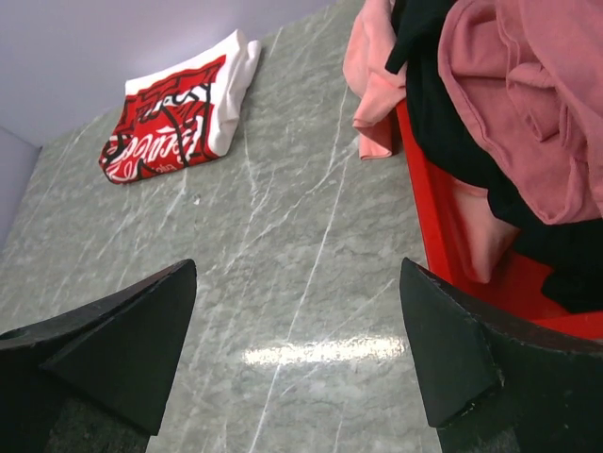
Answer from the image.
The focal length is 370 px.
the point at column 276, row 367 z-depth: 35.7 centimetres.
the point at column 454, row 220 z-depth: 28.9 centimetres.
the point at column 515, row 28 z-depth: 22.3 centimetres.
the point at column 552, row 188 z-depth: 21.4 centimetres.
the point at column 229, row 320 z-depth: 40.4 centimetres.
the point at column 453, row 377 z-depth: 9.3 centimetres.
